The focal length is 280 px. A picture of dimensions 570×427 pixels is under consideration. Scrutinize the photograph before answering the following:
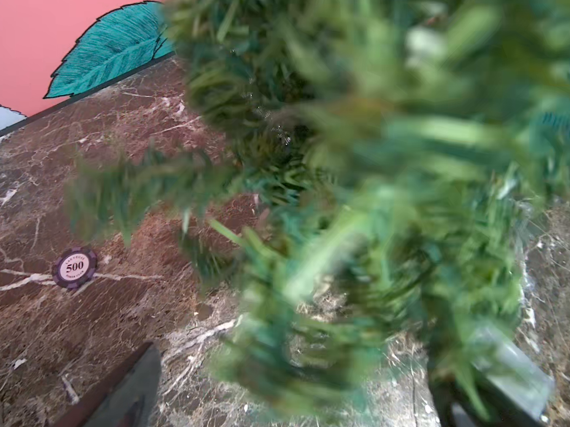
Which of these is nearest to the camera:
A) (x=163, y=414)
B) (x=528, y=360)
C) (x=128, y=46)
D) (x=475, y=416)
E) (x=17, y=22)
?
(x=475, y=416)

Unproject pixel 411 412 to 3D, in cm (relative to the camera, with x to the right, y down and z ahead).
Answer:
(11.8, 17.2, 27.1)

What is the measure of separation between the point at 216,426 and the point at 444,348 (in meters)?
0.238

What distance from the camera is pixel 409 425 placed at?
0.266 metres

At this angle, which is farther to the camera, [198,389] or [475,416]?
[198,389]

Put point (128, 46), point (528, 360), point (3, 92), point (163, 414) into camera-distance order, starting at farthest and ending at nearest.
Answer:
point (128, 46)
point (3, 92)
point (528, 360)
point (163, 414)

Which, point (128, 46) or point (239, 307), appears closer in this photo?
point (239, 307)

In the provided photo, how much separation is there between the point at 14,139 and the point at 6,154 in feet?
0.075

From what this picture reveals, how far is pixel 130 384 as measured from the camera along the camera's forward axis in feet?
0.271

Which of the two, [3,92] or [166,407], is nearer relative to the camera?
[166,407]

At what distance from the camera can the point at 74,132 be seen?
37.5cm

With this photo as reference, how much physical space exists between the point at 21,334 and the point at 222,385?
189 millimetres

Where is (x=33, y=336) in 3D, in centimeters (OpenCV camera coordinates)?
(-23.0, 10.4, 27.2)

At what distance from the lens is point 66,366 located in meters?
0.265

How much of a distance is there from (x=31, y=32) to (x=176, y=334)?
39.2cm

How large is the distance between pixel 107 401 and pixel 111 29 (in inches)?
19.60

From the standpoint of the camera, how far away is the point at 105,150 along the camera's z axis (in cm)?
36.8

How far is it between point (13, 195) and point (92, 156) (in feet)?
0.288

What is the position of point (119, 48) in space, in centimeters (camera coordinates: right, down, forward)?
(-25.8, -24.1, 43.4)

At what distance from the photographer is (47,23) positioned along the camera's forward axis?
356 millimetres

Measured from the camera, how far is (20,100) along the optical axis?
388 mm

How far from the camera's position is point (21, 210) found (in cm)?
32.3

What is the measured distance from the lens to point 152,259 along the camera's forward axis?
31.2 centimetres
